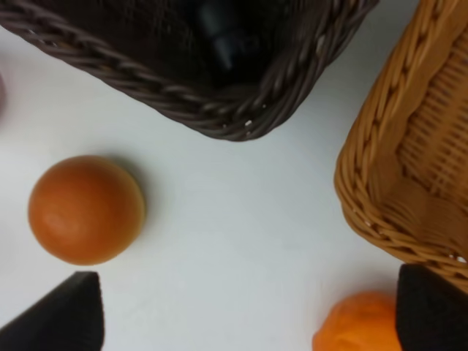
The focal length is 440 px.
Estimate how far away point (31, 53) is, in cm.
29.1
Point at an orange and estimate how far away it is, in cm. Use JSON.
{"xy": [357, 321], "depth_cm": 23.2}
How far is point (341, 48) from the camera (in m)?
0.175
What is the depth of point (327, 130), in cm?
27.6
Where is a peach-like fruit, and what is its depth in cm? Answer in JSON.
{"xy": [85, 208], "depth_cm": 25.0}
